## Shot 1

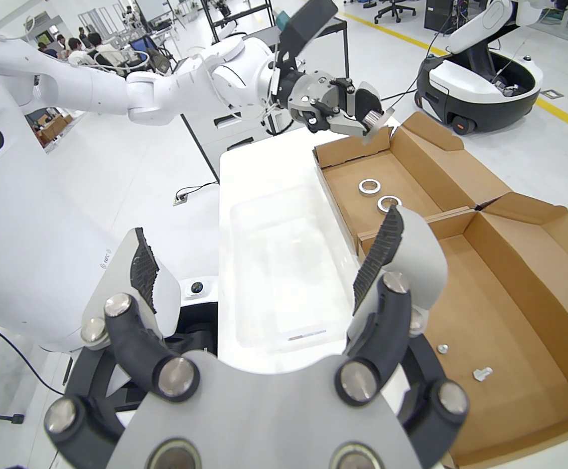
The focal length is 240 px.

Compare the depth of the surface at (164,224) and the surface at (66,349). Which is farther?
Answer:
Farther: the surface at (164,224)
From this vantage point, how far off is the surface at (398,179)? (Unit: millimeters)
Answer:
The camera is 594 mm from the surface at (398,179).
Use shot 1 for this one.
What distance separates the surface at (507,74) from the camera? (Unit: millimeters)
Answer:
Roughly 1441 mm.
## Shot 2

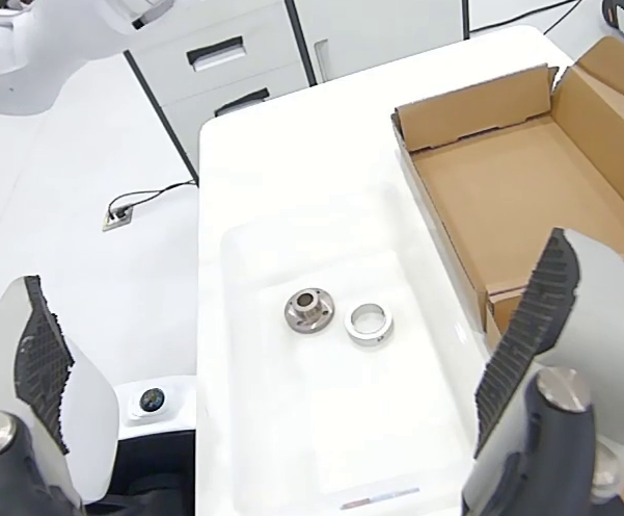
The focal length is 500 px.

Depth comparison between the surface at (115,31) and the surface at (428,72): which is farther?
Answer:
The surface at (428,72) is farther.
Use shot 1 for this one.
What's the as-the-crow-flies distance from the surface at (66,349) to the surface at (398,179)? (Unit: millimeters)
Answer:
It's about 750 mm.
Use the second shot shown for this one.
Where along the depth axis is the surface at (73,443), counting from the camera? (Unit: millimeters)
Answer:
Maybe 487 mm.
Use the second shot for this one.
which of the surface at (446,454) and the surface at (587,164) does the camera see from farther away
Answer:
The farther one is the surface at (587,164).
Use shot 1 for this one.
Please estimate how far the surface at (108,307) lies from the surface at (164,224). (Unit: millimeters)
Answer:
That's roughly 1870 mm.
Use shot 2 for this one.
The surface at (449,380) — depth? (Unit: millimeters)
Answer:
That's 465 mm.
